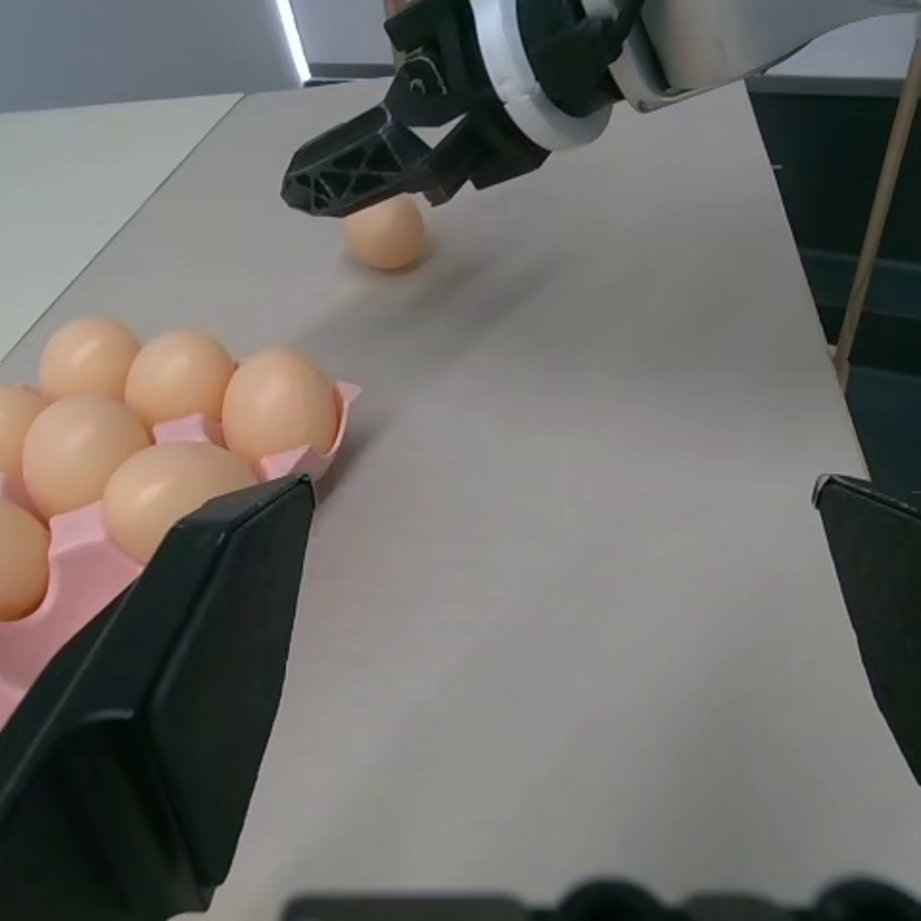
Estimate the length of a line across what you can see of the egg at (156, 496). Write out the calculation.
True size ≈ 4.0 cm
Edge pixels: (108, 531), (221, 449)
Size in the image = √((221 - 108)² + (531 - 449)²) = 140 px
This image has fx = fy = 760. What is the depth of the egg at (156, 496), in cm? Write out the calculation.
Depth = focal length × true size / size in the image = 760 × 4.0 / 140 = 21.7 cm
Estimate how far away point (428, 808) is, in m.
0.190
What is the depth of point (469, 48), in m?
0.237
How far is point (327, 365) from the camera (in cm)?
33.2
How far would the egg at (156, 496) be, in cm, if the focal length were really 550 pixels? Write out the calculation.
Depth = focal length × true size / size in the image = 550 × 4.0 / 140 = 15.7 cm
